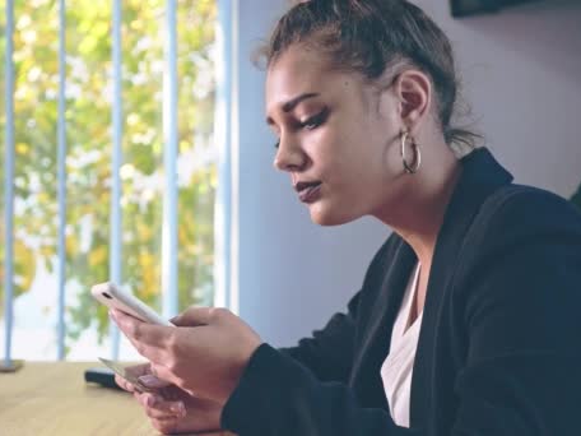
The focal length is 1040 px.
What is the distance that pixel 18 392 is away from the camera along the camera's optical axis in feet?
5.42

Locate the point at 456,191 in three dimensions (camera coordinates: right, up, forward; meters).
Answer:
(0.20, 0.03, 1.24)

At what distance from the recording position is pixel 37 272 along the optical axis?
2.51 m

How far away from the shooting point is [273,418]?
3.27 ft

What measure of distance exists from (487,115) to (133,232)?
37.1 inches

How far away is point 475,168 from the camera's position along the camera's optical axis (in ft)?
4.13

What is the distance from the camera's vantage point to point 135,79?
100 inches

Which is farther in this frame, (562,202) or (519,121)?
(519,121)

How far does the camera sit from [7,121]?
2.47 metres

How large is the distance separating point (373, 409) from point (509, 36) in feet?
5.91

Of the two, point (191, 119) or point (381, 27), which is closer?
point (381, 27)

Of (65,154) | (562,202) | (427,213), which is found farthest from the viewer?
(65,154)

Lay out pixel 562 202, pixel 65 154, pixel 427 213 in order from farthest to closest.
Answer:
pixel 65 154
pixel 427 213
pixel 562 202

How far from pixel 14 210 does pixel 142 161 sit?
329mm

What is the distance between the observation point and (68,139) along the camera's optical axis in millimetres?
2515

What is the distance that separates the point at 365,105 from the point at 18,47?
1.48 metres

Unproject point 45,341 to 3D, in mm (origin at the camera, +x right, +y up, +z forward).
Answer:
(-595, -299, 2520)

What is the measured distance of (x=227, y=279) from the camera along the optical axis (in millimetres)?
2613

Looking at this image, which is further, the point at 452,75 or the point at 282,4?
the point at 282,4

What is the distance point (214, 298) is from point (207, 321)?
5.17 feet

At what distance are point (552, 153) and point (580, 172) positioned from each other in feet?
0.29

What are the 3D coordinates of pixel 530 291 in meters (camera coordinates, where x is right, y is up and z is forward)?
(0.23, -0.07, 0.99)

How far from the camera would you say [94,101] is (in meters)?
2.53
